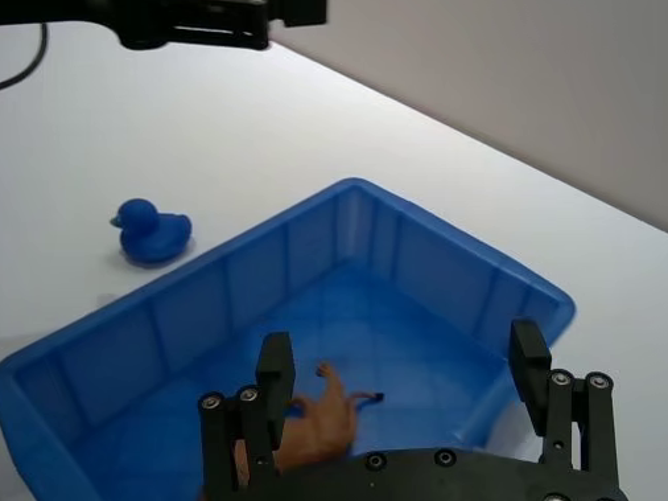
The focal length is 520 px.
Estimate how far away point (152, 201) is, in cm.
45.0
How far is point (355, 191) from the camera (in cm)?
36.6
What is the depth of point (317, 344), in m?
0.336
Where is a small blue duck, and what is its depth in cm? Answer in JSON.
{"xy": [152, 233], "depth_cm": 37.9}
